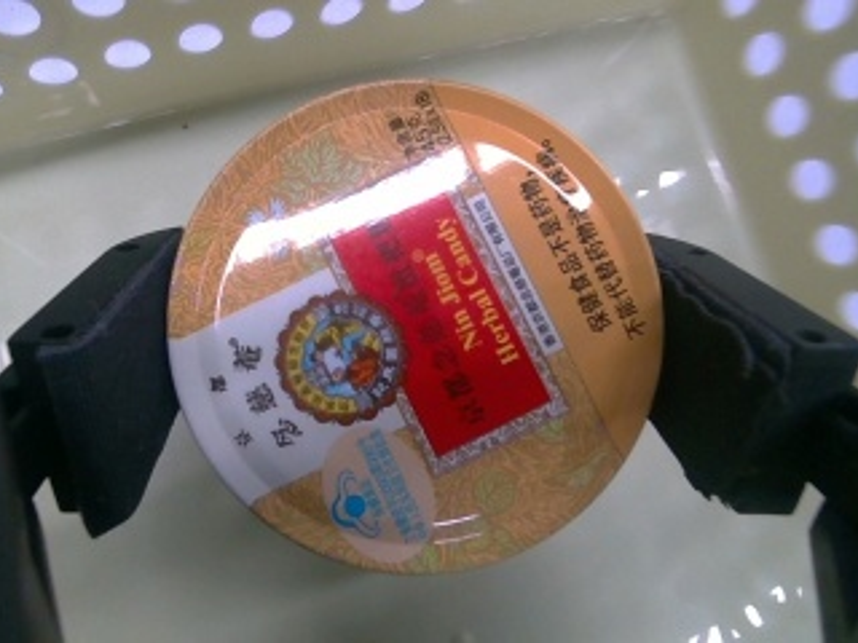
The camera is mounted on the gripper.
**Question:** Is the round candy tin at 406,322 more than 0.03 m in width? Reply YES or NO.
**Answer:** YES

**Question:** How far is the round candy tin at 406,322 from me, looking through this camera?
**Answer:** Around 3.2 in.

